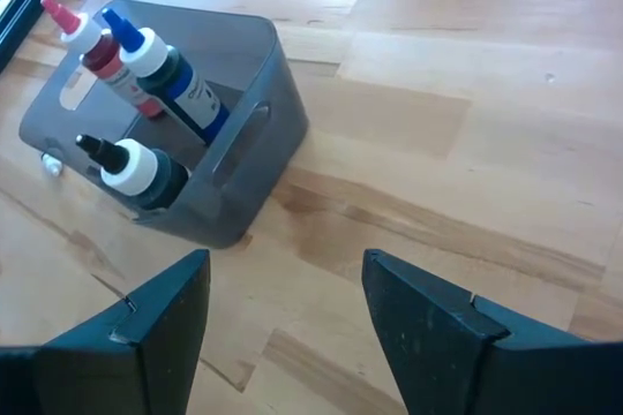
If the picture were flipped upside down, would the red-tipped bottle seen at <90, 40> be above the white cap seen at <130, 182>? No.
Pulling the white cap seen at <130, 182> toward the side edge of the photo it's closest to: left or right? Left.
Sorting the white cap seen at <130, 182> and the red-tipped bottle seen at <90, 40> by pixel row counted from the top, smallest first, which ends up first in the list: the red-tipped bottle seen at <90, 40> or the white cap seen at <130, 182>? The red-tipped bottle.
